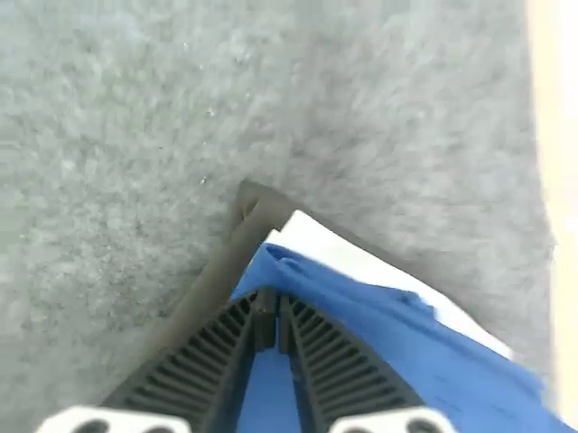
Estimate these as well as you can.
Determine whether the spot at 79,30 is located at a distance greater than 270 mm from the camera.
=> No
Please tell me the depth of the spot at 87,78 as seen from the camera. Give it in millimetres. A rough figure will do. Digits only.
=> 157
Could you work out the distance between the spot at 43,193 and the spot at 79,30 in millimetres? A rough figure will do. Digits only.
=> 64
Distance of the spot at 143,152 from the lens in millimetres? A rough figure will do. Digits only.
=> 165
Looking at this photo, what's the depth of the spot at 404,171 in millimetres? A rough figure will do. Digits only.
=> 223
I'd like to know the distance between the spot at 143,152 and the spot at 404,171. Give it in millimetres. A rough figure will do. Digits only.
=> 134
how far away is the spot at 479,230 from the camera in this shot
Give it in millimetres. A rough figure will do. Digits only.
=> 247
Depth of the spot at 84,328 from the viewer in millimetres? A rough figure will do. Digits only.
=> 154
